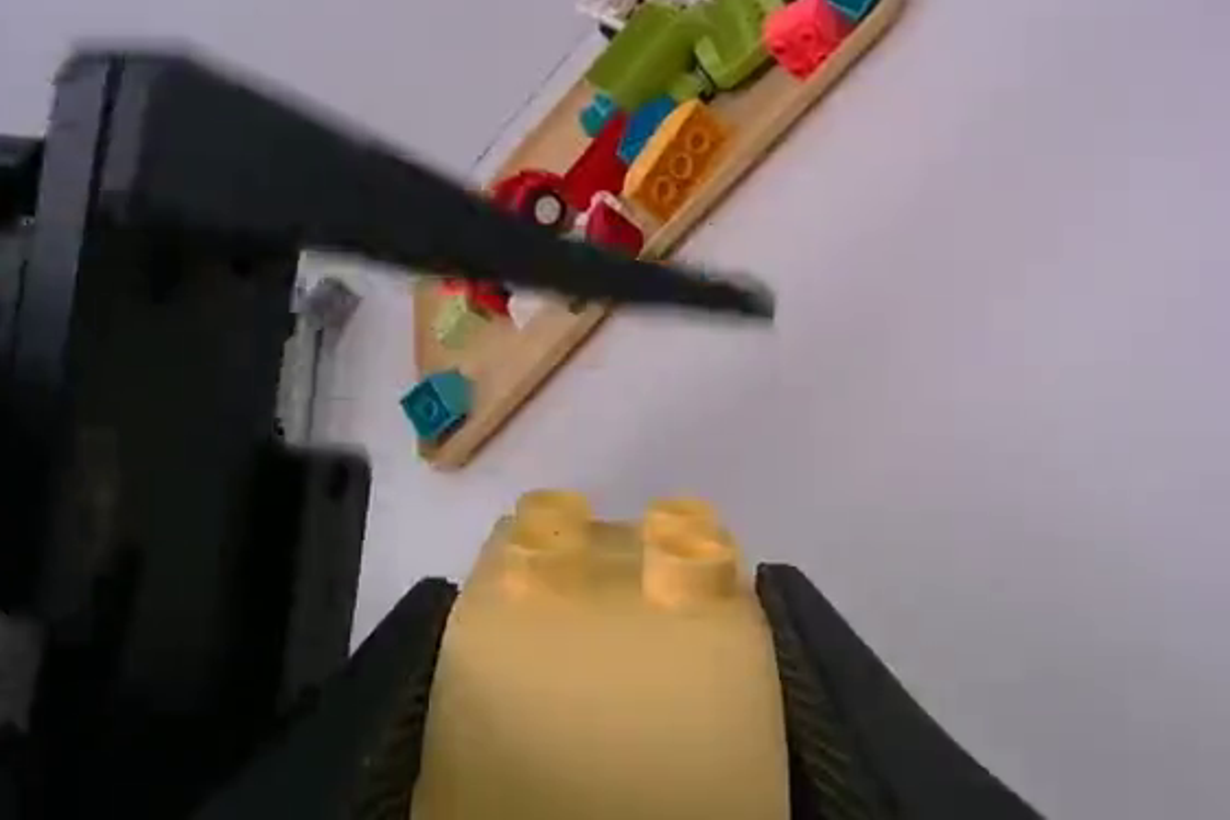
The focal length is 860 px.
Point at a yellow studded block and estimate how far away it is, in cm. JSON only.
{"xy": [679, 154], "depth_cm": 45.2}
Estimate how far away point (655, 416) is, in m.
0.386
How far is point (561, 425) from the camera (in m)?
0.440
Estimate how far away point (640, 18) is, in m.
0.534
